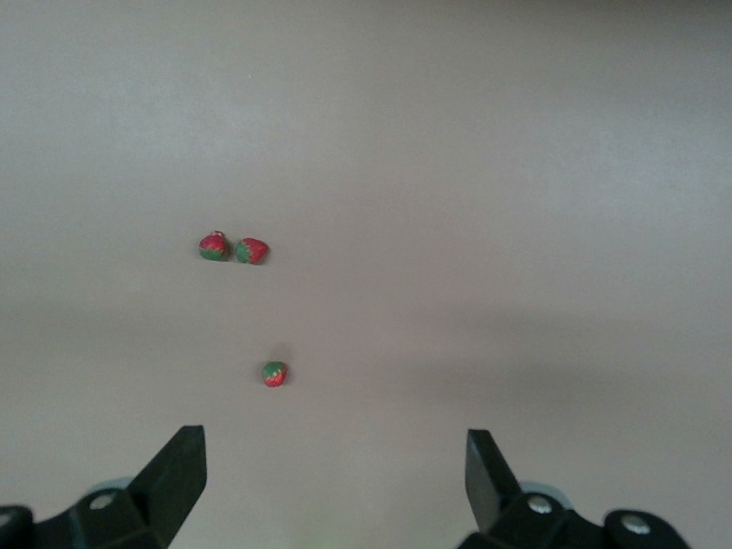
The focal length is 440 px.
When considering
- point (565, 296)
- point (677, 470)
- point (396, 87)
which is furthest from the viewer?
point (677, 470)

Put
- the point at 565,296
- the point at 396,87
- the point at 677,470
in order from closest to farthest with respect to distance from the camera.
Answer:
1. the point at 396,87
2. the point at 565,296
3. the point at 677,470

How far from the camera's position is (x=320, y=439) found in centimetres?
62.8

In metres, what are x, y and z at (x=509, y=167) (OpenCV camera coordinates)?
(0.178, -0.138, 0.558)

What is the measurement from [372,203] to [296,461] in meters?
0.38

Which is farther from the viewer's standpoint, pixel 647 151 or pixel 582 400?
pixel 582 400

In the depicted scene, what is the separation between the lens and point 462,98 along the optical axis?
1.780ft

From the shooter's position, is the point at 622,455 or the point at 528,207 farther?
the point at 622,455

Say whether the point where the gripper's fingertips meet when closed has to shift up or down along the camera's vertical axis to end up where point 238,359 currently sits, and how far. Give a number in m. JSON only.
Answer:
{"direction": "down", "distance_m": 0.055}

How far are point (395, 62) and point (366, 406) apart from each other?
452 mm

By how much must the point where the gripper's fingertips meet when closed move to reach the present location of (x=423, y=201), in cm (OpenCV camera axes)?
(8.1, -15.5, 40.3)

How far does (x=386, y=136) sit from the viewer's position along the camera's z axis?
21.68 inches

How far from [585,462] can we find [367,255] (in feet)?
1.42

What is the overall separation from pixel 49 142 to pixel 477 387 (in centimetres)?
64.1

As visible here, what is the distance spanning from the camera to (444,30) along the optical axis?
528mm

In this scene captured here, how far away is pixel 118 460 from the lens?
62.8 cm

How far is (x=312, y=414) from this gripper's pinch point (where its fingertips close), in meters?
0.48

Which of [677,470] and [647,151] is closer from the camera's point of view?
[647,151]

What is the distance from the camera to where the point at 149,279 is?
0.58 m

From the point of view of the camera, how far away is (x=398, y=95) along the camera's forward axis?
1.777 feet

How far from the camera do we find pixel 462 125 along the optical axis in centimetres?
54.8

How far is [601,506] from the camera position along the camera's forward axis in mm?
645

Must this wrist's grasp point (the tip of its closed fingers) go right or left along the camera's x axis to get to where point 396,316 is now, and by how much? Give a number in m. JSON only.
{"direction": "right", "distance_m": 0.048}

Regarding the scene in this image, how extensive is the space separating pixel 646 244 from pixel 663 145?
12.5 centimetres

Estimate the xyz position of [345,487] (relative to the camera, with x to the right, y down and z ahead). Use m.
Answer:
(-0.033, 0.308, 0.642)

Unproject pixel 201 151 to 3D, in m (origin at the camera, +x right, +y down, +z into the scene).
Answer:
(-0.211, -0.158, 0.557)

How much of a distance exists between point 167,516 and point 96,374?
583 millimetres
